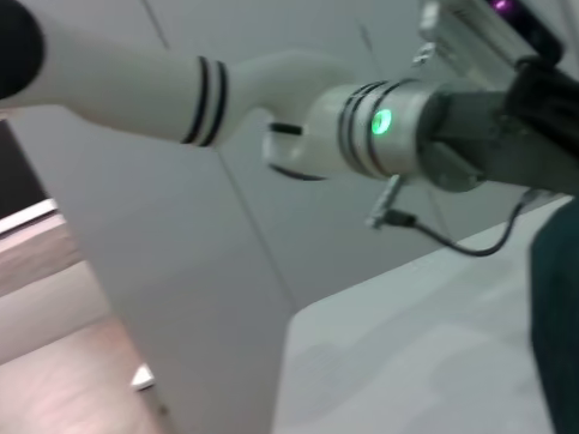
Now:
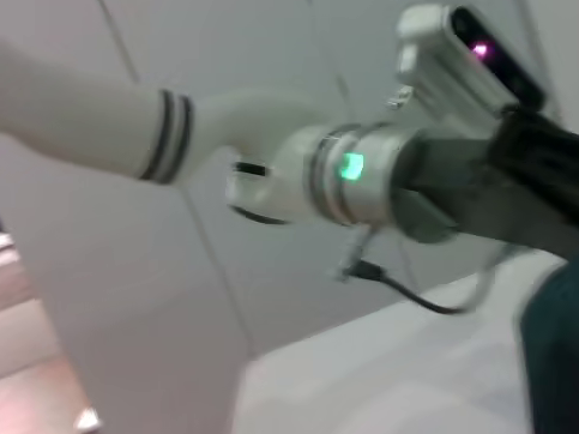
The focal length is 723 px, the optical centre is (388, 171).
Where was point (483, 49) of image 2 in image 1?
[502, 4]
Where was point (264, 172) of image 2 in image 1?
[299, 131]
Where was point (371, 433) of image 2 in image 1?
[412, 372]
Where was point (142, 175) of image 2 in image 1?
[184, 140]
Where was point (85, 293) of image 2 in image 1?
[131, 255]
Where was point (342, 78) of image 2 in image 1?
[365, 33]
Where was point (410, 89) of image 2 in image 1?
[433, 45]
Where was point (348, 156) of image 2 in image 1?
[376, 113]
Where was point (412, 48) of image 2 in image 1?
[434, 6]
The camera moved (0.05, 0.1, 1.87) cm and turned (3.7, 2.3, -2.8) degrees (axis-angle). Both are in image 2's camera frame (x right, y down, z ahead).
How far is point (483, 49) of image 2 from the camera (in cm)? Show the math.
In image 1: (502, 4)
Lens distortion: small
Corrected for the turn = (502, 4) rotated by (-3.7, -2.3, 2.8) degrees = (478, 58)
Parallax in y = 58 - 49 = 9 px, too small to triangulate
Depth by eye ≈ 37.0 cm
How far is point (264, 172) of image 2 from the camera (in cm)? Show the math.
In image 1: (299, 131)
Lens distortion: small
Corrected for the turn = (299, 131) rotated by (-3.7, -2.3, 2.8) degrees = (270, 173)
Parallax in x = 270 - 264 = 6 px, too small to triangulate
Depth by eye ≈ 41.9 cm
